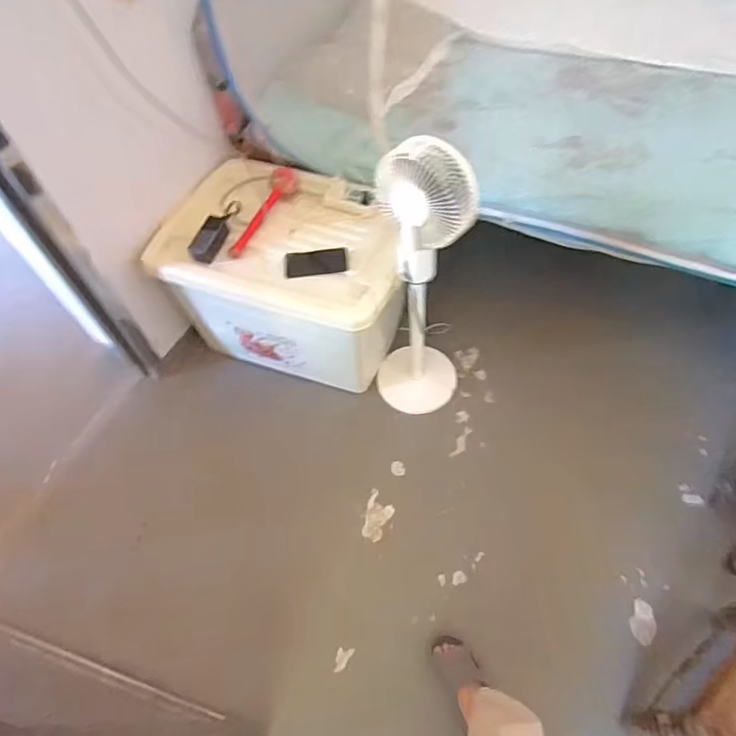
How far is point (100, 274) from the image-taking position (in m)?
1.347

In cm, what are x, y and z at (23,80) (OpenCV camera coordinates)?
(-67.3, -56.4, 104.4)

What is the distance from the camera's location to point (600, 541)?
1362mm

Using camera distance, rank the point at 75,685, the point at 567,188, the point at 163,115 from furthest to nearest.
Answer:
the point at 567,188 → the point at 163,115 → the point at 75,685

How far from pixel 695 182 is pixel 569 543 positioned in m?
1.054

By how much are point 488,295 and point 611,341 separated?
0.403 m

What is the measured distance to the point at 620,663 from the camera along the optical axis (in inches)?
49.50

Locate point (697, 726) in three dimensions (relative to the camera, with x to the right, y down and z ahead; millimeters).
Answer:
(590, 641, 877)

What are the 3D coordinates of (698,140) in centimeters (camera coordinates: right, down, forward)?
(96.1, -65.9, 143.4)

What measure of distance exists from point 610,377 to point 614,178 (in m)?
0.583

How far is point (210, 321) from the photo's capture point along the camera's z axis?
1.475m

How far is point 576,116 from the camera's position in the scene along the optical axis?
1.552 metres

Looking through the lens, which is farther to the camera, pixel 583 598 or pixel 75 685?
pixel 583 598

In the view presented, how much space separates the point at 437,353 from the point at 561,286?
43.5cm

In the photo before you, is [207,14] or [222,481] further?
[222,481]

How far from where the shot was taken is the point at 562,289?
1553 mm

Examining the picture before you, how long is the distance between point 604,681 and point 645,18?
7.721ft

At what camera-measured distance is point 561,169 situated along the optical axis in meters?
1.493

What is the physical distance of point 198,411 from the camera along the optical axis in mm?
1608

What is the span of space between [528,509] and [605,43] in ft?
6.432

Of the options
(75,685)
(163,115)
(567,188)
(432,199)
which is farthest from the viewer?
(567,188)

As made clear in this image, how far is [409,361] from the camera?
1.558 m

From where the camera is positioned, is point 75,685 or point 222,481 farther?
point 222,481
